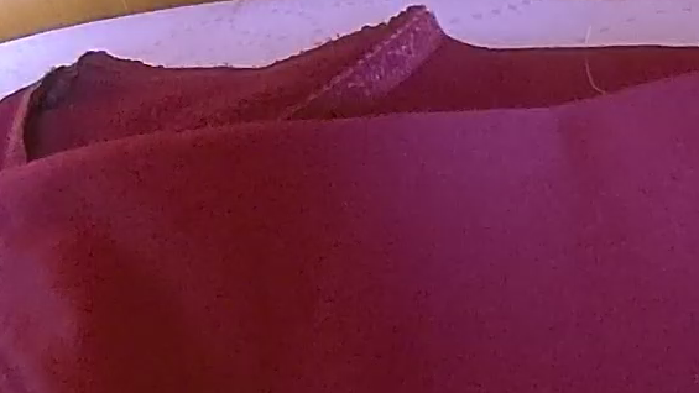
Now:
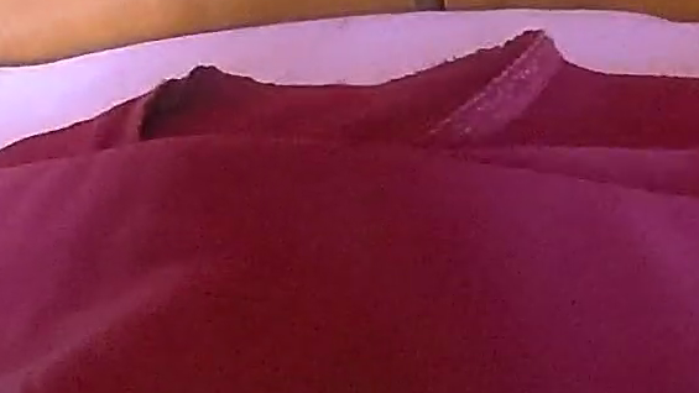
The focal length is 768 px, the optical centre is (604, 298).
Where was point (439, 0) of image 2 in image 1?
out of view
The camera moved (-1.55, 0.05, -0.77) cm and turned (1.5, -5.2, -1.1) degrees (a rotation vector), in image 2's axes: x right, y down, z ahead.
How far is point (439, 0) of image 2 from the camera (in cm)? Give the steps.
Same point in image 1: out of view, so can't triangulate
Depth ≈ 38.5 cm
